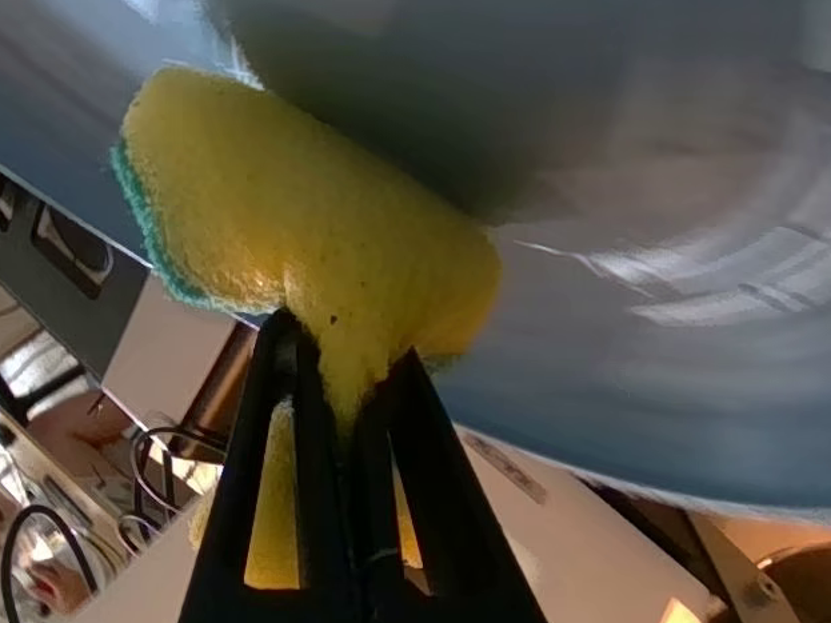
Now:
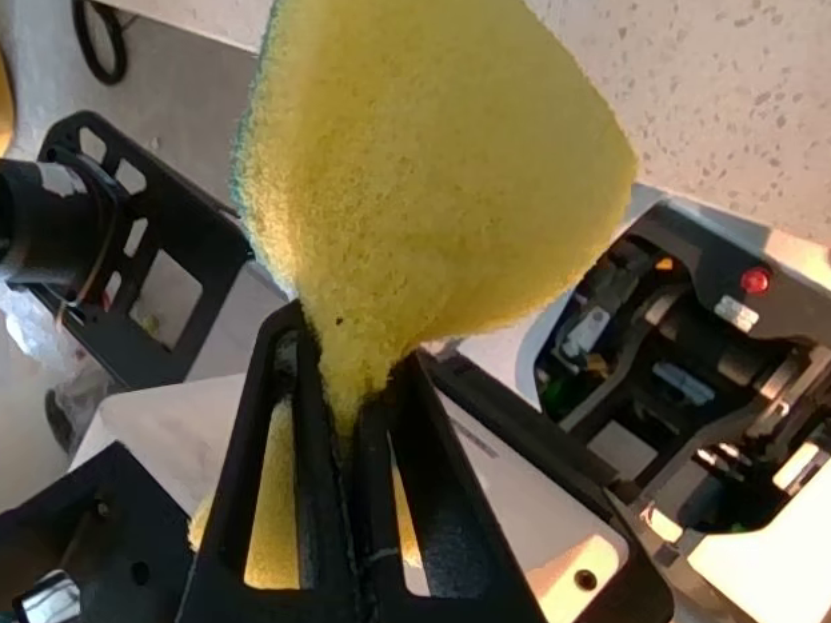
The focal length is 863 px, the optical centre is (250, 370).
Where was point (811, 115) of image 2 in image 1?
out of view
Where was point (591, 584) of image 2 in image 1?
out of view
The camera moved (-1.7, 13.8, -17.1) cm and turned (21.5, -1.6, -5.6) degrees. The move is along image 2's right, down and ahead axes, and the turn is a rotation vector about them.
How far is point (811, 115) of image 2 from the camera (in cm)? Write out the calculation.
Match in image 1: out of view, so can't triangulate
Depth ≈ 30.2 cm
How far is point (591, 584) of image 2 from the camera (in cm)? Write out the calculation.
Match in image 1: out of view, so can't triangulate
Depth ≈ 44.8 cm
